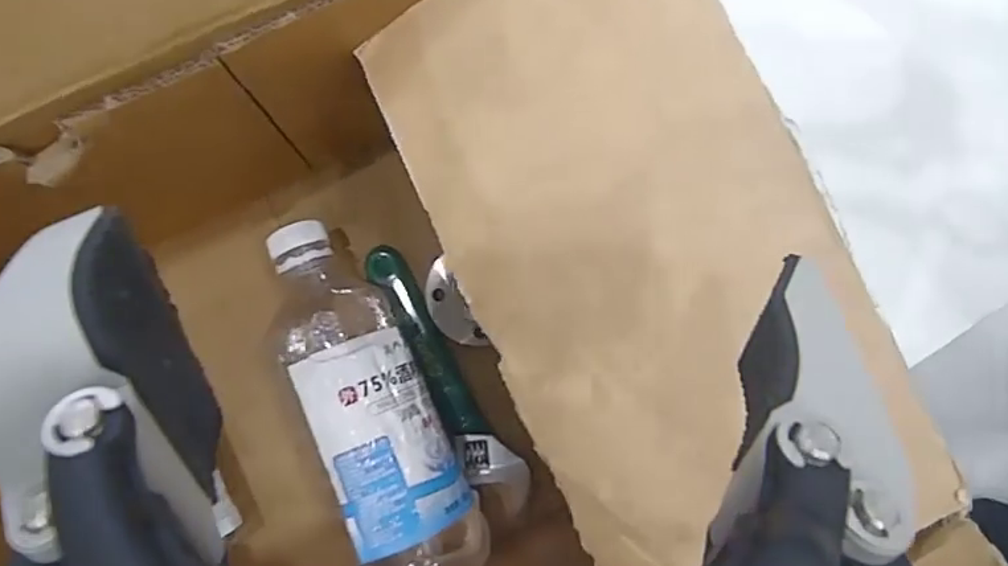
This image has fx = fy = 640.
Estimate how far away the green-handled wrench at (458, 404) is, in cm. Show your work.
Real size ≈ 15.8 cm
Opposite edges: (370, 250), (520, 513)
Size in pixels = √((520 - 370)² + (513 - 250)²) = 303 px
Depth = focal length × real size / size in pixels = 640 × 15.8 / 303 = 33.4 cm
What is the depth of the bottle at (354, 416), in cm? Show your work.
Real size ≈ 5.4 cm
Opposite edges: (312, 435), (424, 387)
Size in pixels = √((424 - 312)² + (435 - 387)²) = 122 px
Depth = focal length × real size / size in pixels = 640 × 5.4 / 122 = 28.3 cm
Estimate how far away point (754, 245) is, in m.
0.20
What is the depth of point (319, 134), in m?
0.30
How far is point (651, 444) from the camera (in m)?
0.21
